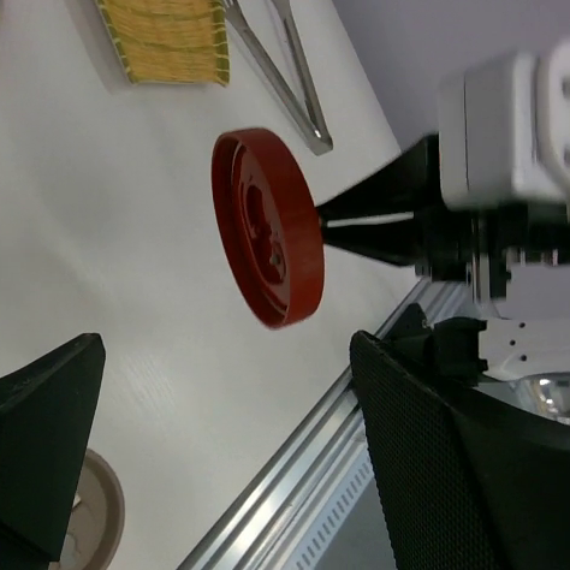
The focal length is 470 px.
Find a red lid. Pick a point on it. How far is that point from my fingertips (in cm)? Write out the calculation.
Where the fingertips would meet: pixel (221, 342), depth ≈ 14.9 cm
Red lid: pixel (280, 230), depth ≈ 22.4 cm
Forward = object depth − fingertip depth = 22.4 − 14.9 = 7.5 cm
Right of the fingertips ≈ 2.8 cm
Down from the fingertips ≈ -4.4 cm
Total distance = √(forward² + right² + down²) = √(7.5² + 2.8² + (-4.4)²) = 9.1 cm
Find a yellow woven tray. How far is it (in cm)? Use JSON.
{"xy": [168, 35], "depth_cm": 51.0}
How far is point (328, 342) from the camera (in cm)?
60.6
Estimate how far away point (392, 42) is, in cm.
74.0
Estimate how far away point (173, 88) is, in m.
0.520
